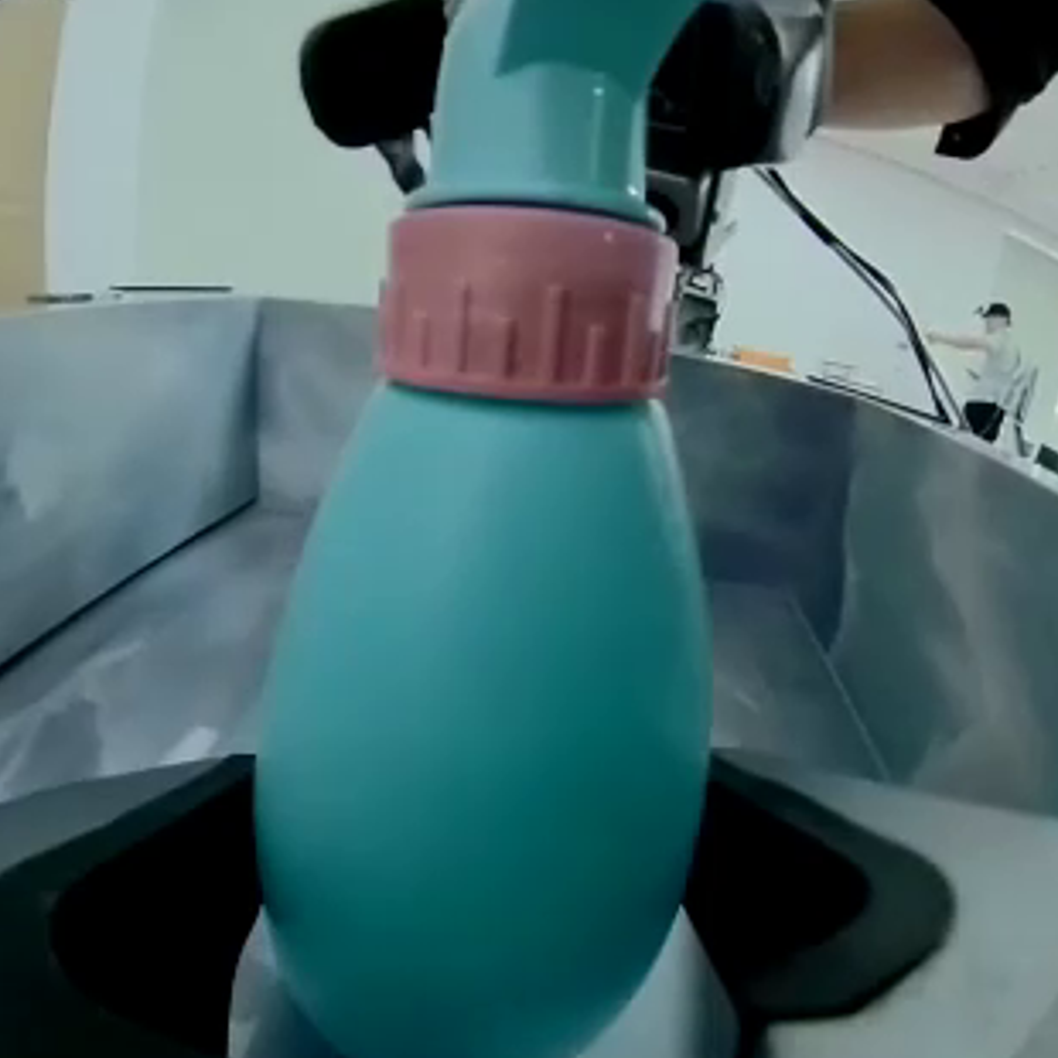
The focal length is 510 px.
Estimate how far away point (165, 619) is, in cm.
21.3
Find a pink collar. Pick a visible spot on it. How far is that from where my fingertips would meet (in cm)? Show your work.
Where the fingertips would meet: at (502, 744), depth ≈ 11.0 cm
Pink collar: at (530, 302), depth ≈ 6.5 cm
Forward = object depth - fingertip depth = 6.5 - 11.0 = -4.5 cm
Right of the fingertips ≈ 0.0 cm
Down from the fingertips ≈ -8.1 cm
Distance = √(forward² + right² + down²) = √((-4.5)² + 0.0² + (-8.1)²) = 9.3 cm
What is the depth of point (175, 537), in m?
0.264
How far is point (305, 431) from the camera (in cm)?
31.1
